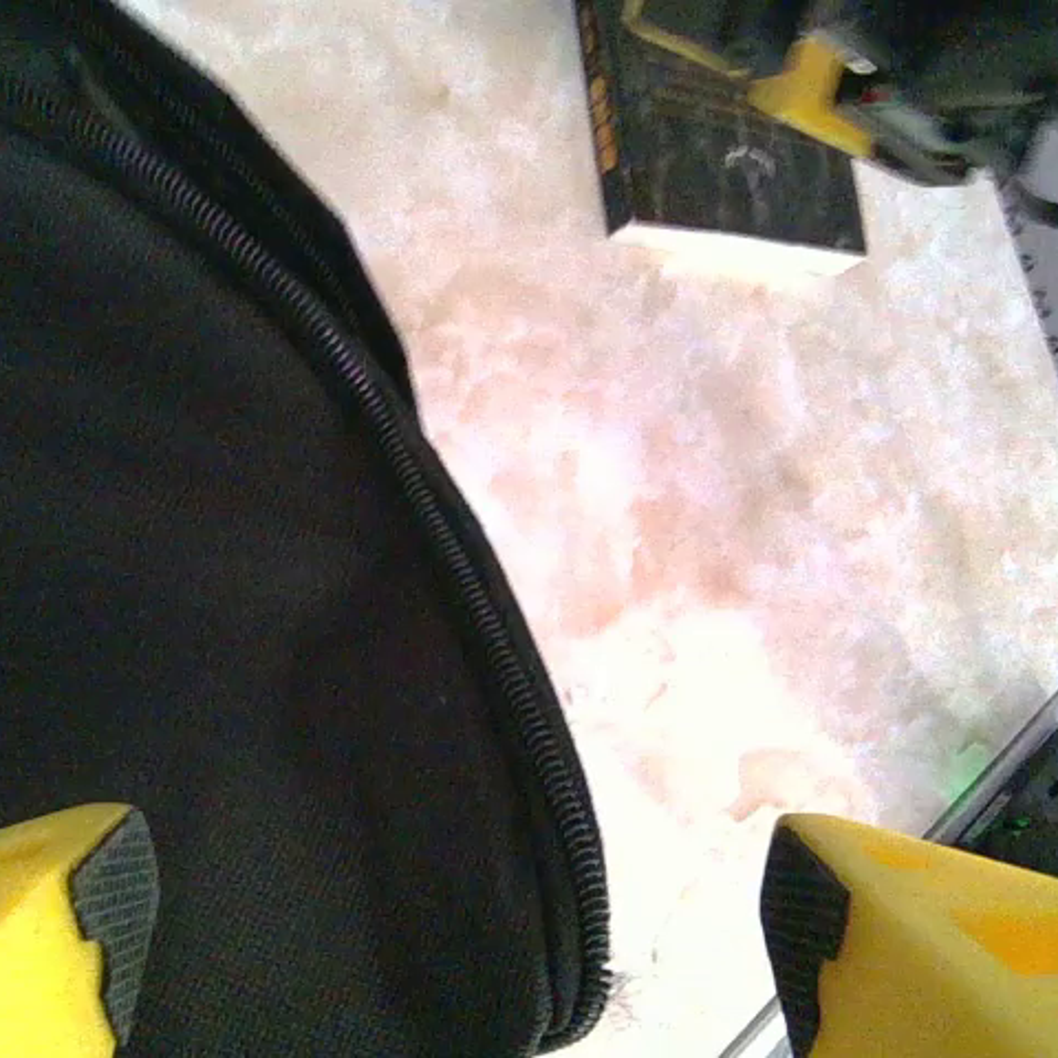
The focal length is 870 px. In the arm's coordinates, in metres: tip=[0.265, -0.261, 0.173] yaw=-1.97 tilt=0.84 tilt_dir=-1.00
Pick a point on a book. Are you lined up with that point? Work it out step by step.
Book: at (730, 155)
Where the gripper would land if lowered straight down: (129, 770)
Offset right in the picture: about 0.216 m
Offset up in the picture: about 0.245 m
Picture right, in the arm's axes = (cos(yaw), sin(yaw)) = (cos(-1.97), sin(-1.97)) = (-0.389, -0.921)
Picture up, in the arm's axes = (-sin(yaw), cos(yaw)) = (0.921, -0.389)
Move = offset right * picture right + offset up * picture up = 0.216 * (-0.389, -0.921) + 0.245 * (0.921, -0.389) = (0.142, -0.294) m
Goal = tip + move = (0.265, -0.261) + (0.142, -0.294) = (0.407, -0.555) m
Length of the move = sqrt(0.142^2 + (-0.294)^2) = 0.326 m
Lined up (within 0.02 m)? 0.326 >= 0.02, so no
